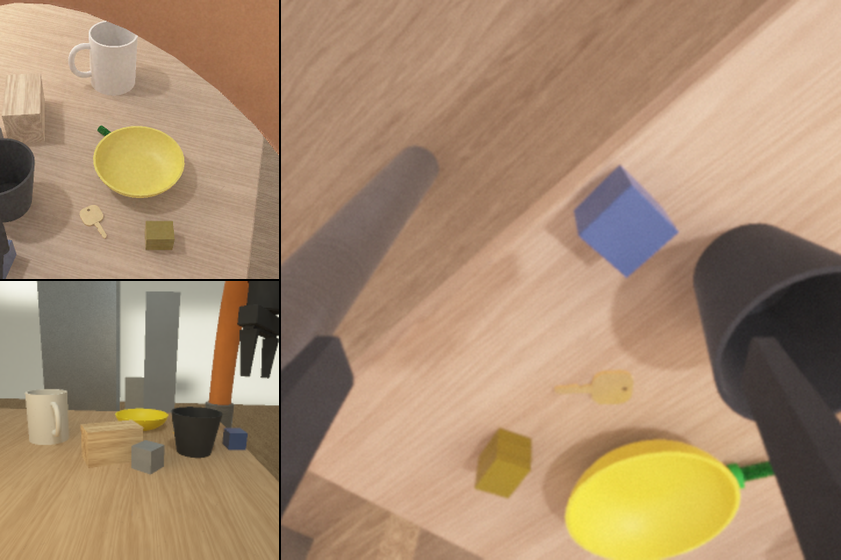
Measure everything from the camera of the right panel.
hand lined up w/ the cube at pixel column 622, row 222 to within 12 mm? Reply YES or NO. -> NO
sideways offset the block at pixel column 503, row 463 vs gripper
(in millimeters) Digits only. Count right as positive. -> -42
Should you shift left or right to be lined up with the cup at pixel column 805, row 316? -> right
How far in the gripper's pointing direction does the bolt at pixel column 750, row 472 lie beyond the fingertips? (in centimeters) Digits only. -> 12.7
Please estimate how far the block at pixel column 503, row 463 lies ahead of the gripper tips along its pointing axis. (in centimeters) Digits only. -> 9.8
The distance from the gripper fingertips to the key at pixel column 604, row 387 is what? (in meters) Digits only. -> 0.193
